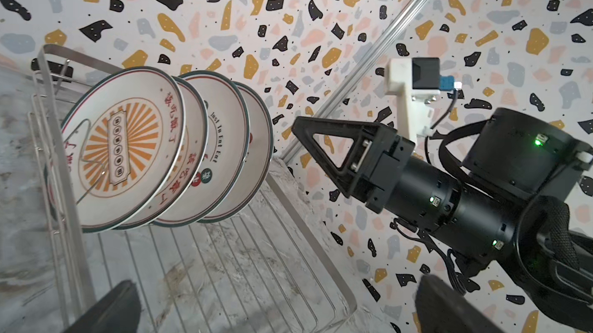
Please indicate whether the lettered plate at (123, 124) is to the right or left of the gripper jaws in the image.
left

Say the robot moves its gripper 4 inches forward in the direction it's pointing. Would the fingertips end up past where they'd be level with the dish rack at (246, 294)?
no

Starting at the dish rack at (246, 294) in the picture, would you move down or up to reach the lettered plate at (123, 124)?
up

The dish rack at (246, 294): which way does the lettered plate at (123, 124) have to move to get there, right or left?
right

